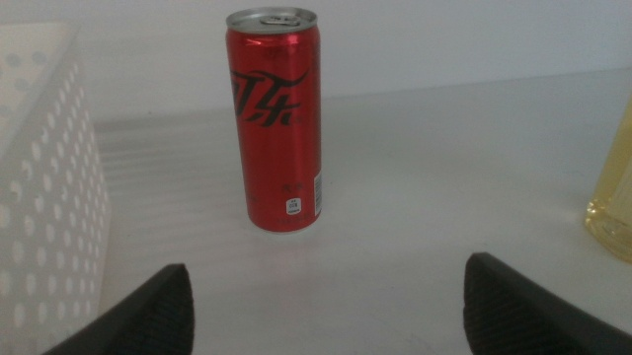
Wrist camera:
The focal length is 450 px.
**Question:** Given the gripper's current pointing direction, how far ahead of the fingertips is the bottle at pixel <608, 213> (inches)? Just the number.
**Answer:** 7.3

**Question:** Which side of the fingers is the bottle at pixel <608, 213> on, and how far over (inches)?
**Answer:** 8.0 right

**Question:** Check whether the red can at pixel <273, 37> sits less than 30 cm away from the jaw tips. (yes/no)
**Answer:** yes

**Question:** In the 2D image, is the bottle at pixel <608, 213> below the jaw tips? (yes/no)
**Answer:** no

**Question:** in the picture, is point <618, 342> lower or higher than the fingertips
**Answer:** lower

